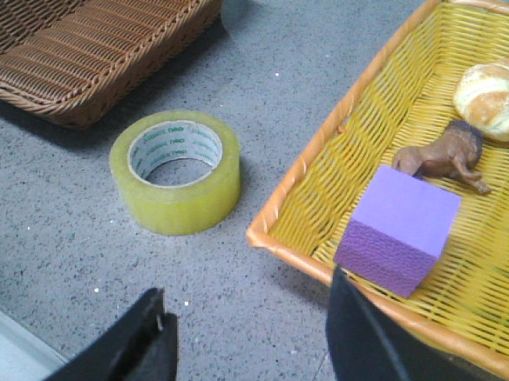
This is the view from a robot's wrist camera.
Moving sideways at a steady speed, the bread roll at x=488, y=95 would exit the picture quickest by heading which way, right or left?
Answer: right
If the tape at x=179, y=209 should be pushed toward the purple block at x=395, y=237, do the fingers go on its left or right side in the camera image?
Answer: left
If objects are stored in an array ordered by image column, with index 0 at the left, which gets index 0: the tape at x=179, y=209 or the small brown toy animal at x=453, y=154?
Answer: the tape
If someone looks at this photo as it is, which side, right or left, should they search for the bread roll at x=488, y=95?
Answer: right
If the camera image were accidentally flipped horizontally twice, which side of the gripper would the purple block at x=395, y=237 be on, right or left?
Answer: right
